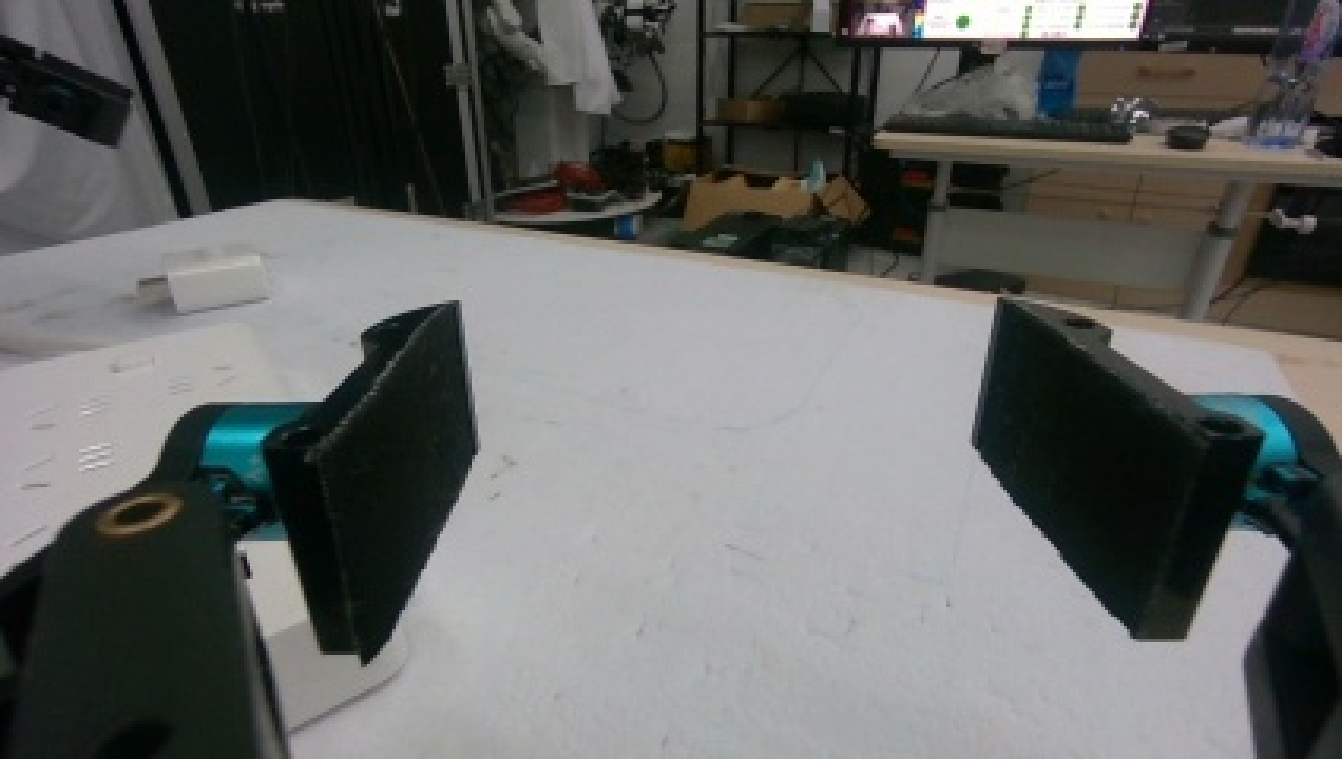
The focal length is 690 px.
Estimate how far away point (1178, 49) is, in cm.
137.0
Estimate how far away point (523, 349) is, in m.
0.353
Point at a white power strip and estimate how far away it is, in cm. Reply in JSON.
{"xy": [96, 403], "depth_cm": 24.3}
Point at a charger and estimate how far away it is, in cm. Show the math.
Pixel: (210, 276)
Opposite edges: (199, 252), (206, 308)
Size in pixels = √((206 - 199)² + (308 - 252)²) = 56 px
Real size ≈ 3.5 cm
Distance = focal length · real size / size in pixels = 690 · 3.5 / 56 = 43.1 cm
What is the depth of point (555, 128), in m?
3.173
